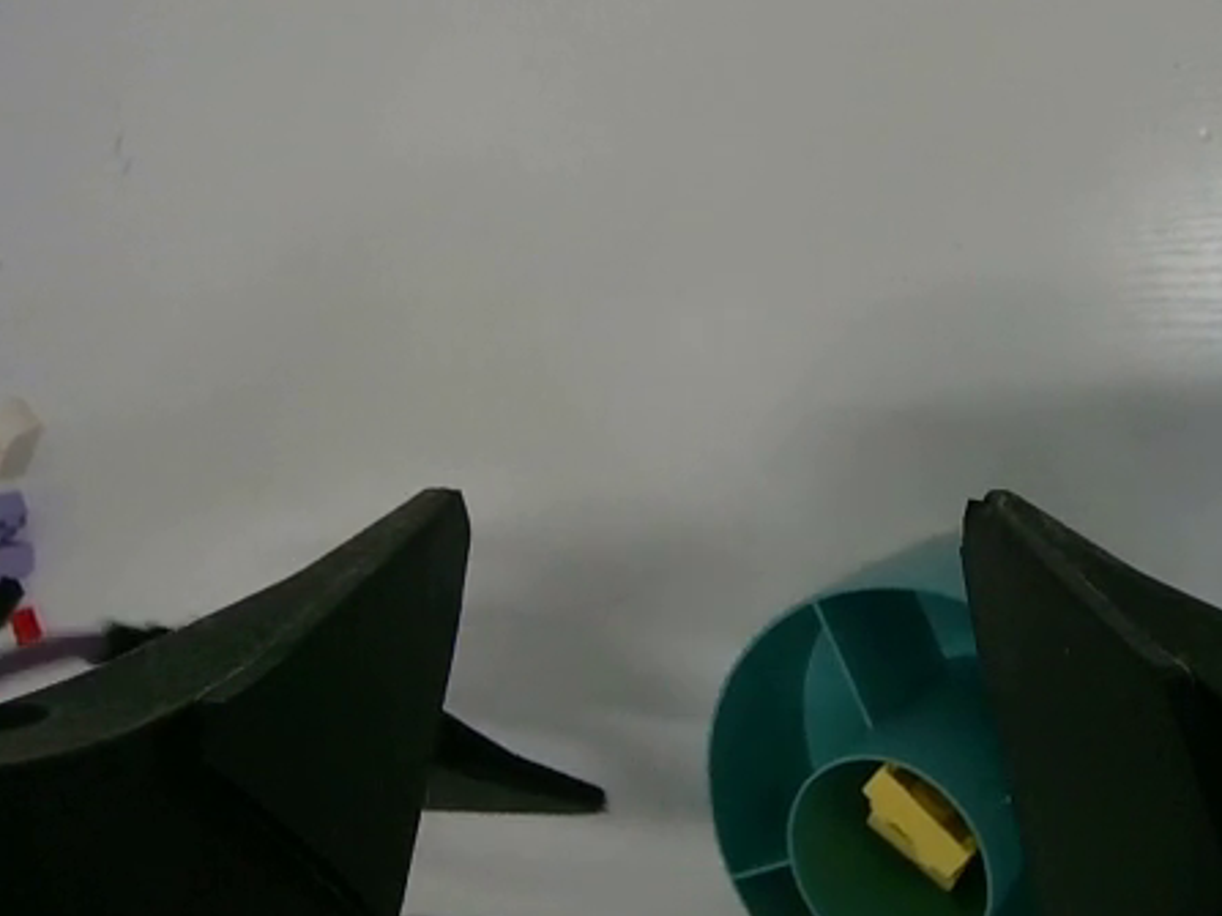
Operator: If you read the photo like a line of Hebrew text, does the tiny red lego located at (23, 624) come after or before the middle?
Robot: after
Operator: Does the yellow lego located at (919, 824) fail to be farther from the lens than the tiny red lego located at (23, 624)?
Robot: yes
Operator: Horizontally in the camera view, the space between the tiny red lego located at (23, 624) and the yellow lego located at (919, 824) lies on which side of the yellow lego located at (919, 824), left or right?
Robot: left
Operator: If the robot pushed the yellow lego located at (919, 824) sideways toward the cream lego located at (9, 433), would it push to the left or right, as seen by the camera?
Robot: left
